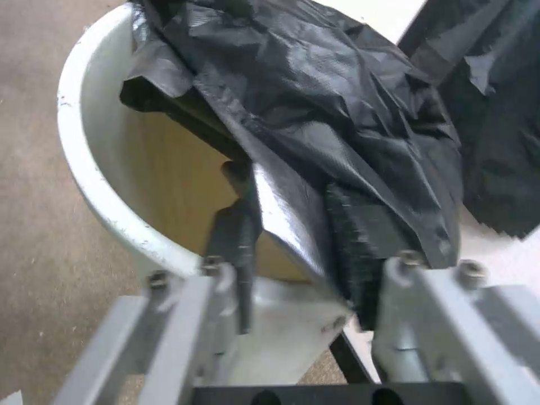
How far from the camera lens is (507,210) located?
40.3 cm

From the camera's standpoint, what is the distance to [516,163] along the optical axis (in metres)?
0.382

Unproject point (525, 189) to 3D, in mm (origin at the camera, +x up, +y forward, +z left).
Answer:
(14, 384, -360)

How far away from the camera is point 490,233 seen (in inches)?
17.17

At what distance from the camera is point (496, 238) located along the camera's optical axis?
43.2 cm

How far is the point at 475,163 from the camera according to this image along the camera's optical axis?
40.6cm

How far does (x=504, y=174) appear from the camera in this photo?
0.392 m

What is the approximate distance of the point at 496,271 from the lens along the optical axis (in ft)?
1.422

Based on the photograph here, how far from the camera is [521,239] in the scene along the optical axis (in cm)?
40.9
